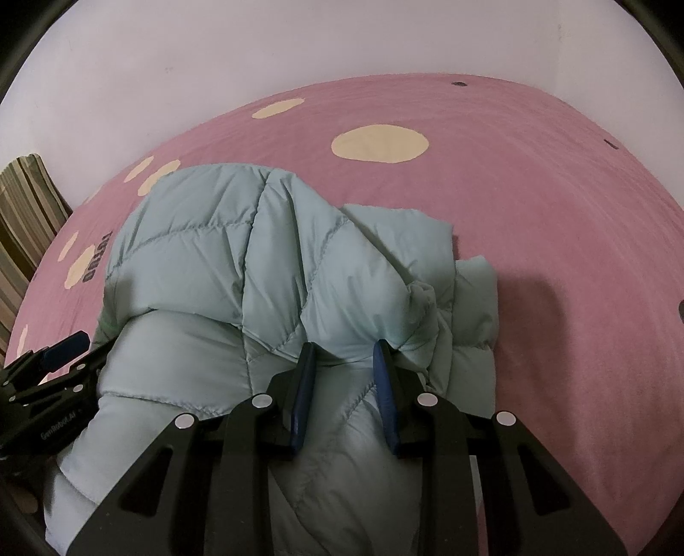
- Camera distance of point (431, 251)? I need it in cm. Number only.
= 13.3
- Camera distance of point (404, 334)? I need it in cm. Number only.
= 10.6
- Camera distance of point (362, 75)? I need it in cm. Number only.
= 50.2
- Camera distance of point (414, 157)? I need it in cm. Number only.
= 23.7
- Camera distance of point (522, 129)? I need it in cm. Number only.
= 26.4
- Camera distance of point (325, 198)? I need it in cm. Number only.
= 21.8
